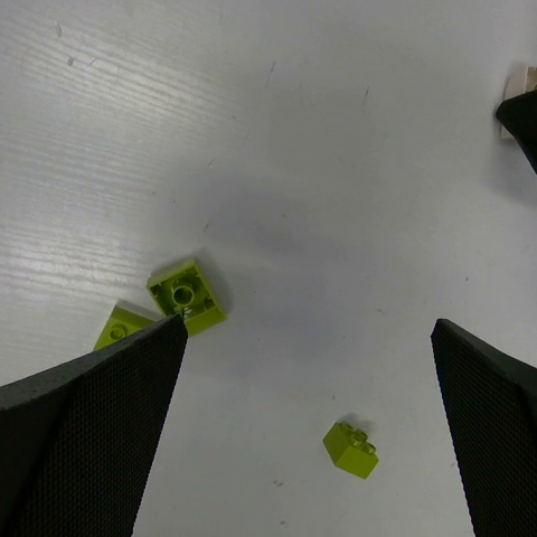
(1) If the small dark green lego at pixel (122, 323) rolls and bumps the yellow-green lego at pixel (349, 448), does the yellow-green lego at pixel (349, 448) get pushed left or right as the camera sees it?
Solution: right
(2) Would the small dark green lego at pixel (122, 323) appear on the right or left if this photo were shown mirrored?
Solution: right
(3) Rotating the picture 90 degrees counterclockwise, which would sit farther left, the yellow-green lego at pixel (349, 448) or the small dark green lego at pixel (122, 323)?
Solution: the small dark green lego
